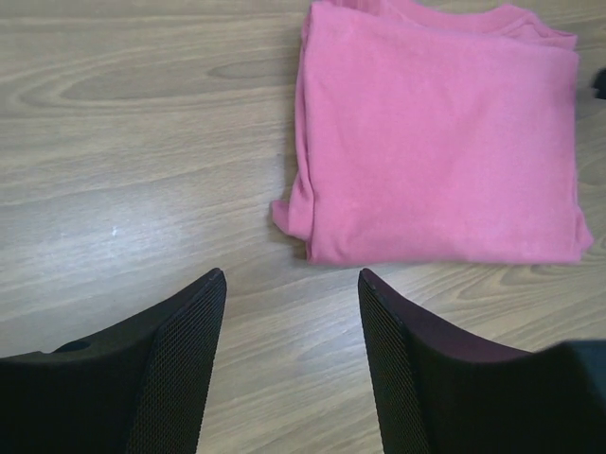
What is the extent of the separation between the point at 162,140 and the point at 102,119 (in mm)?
39

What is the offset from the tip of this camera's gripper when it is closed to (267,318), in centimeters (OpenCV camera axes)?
(-2.0, 4.3, 11.3)

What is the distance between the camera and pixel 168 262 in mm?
247

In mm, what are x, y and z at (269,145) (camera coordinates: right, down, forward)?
(-26, -63, 272)

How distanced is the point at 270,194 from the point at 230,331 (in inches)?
3.95

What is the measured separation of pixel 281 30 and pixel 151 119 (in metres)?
0.120

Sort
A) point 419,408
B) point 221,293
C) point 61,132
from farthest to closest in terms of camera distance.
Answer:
point 61,132 > point 221,293 > point 419,408

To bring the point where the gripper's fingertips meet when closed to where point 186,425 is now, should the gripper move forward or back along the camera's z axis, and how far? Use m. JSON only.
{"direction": "back", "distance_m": 0.048}

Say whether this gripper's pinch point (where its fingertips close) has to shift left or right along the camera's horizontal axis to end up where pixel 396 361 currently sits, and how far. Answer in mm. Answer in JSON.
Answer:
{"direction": "right", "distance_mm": 29}

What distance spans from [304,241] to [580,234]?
24.5cm

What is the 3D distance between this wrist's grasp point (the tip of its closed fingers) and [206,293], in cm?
3.8

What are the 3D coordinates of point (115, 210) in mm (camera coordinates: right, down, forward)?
(-124, -14, 240)

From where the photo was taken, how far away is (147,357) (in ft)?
0.253

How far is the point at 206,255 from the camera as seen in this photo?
25.4 centimetres

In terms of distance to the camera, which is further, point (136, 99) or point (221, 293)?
point (136, 99)

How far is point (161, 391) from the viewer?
0.278 ft

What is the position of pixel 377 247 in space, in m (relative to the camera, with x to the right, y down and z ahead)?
(0.049, 0.011, 0.255)

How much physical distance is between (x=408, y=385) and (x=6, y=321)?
0.809 feet

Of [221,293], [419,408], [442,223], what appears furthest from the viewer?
[442,223]

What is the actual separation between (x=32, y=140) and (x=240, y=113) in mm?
133

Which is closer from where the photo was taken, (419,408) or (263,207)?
(419,408)

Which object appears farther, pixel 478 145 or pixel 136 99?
pixel 478 145

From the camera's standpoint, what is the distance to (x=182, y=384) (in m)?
0.098

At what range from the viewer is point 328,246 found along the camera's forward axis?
0.246 metres

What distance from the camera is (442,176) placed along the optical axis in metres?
0.278

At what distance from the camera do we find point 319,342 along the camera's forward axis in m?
0.271

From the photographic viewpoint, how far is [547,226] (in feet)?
1.011
